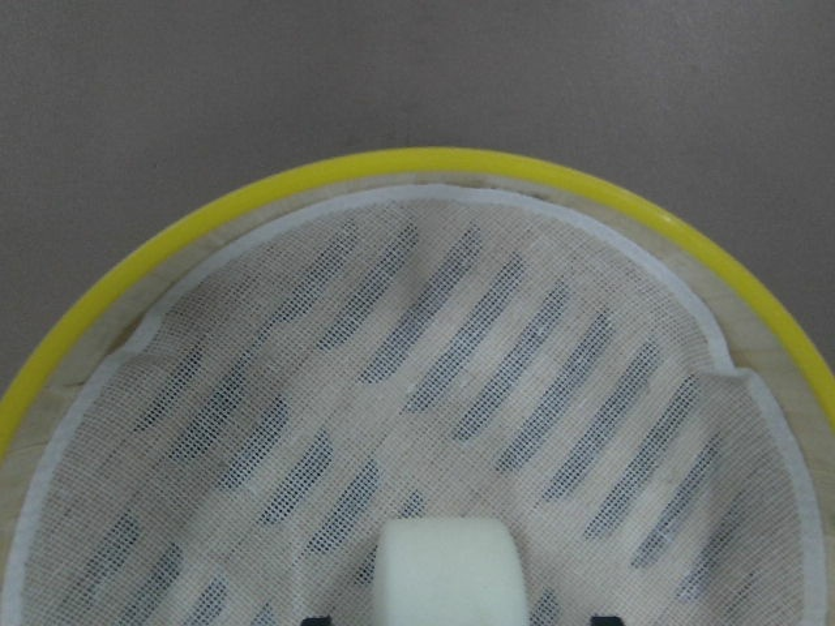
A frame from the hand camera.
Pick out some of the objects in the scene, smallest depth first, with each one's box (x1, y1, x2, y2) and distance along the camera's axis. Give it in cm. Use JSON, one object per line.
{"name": "white plastic block", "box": [373, 518, 528, 626], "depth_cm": 13.8}
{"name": "yellow rimmed steamer basket", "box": [0, 147, 835, 626], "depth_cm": 16.8}
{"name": "white mesh cloth", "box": [3, 185, 826, 626], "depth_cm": 17.2}

